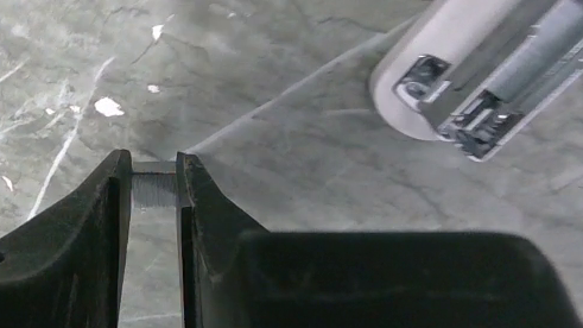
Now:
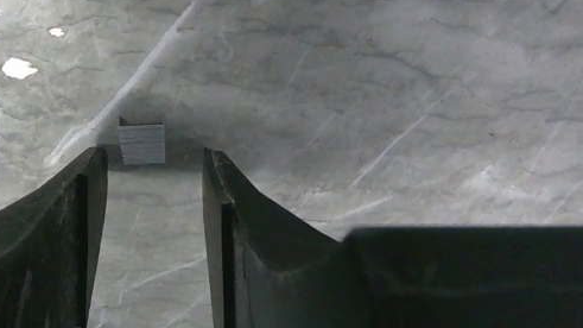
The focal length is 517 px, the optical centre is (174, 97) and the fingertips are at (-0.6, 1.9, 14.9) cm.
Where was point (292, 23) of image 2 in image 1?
[345, 139]
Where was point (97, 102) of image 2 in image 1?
[163, 154]
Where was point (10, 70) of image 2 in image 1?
[100, 107]
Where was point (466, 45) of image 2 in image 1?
[477, 198]
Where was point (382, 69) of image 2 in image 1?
[405, 197]
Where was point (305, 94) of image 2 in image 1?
[336, 199]
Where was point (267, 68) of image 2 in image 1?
[313, 169]
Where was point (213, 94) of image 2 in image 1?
[260, 176]
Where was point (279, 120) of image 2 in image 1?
[307, 213]
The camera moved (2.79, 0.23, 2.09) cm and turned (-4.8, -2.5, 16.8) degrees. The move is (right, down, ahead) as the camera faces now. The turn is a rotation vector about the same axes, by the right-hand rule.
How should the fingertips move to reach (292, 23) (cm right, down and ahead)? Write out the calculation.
In image 1: (345, 139)
Lens distortion: small
Without the rotation = (345, 139) rotated by (4.8, 2.5, -16.8) degrees = (369, 41)
Shift in x = 369 - 292 = 77 px
Pixels from centre = 369 - 174 = 195 px
Depth = (focal length * move right - pixels from centre * move ahead) / shift = (517 * 2.79 - 195 * 2.09) / 77 = (1442.43 - 407.55) / 77 = 1034.88 / 77 = 13.4 cm
Right of the camera = (x - centre x) * depth / focal length = (292 - 174) * 13.4 / 517 = 3.1 cm
Down from the camera = (y - centre y) * depth / focal length = (23 - 97) * 13.4 / 517 = -1.9 cm
Offset = (right, down, depth) - fingertips = (3.1, -1.9, 13.4) - (-0.6, 1.9, 14.9) = (3.7, -3.8, -1.5) cm
Would the fingertips close on that exact spot? no
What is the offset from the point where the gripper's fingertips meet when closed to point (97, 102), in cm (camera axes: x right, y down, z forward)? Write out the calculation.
In image 1: (163, 154)
Lens distortion: small
Without the rotation = (163, 154) rotated by (4.8, 2.5, -16.8) degrees = (196, 109)
Shift in x = 196 - 97 = 99 px
Pixels from centre = 196 - 174 = 22 px
Depth = (focal length * move right - pixels from centre * move ahead) / shift = (517 * 2.79 - 22 * 2.09) / 99 = (1442.43 - 45.98) / 99 = 1396.45 / 99 = 14.1 cm
Right of the camera = (x - centre x) * depth / focal length = (97 - 174) * 14.1 / 517 = -2.1 cm
Down from the camera = (y - centre y) * depth / focal length = (102 - 97) * 14.1 / 517 = 0.1 cm
Offset = (right, down, depth) - fingertips = (-2.1, 0.1, 14.1) - (-0.6, 1.9, 14.9) = (-1.5, -1.8, -0.8) cm
Would the fingertips close on that exact spot? no
